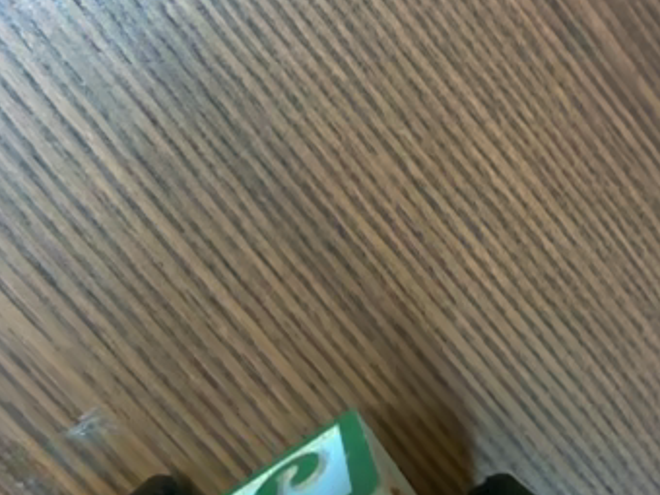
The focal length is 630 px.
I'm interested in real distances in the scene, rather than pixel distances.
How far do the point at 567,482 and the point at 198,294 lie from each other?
0.069 metres

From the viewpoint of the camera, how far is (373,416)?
100mm

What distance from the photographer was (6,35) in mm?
92

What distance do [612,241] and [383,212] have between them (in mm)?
38

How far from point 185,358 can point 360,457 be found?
0.108ft

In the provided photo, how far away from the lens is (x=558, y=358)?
0.103 metres

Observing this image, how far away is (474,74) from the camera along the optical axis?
99 mm

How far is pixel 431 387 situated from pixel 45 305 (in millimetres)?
61

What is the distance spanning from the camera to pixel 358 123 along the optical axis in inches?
3.84

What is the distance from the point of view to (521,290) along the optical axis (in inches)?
3.99

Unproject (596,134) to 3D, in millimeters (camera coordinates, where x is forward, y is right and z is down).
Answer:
(101, 43, -18)

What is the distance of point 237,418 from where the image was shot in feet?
0.321

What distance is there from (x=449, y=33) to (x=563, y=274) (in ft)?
0.138

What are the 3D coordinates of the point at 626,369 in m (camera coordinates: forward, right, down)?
(0.104, 0.050, 0.021)

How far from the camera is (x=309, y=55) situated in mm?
97

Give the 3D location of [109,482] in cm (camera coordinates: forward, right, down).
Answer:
(9.7, -3.5, 3.7)

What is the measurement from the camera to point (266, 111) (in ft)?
0.316

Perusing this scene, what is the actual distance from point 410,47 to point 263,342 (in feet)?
0.166
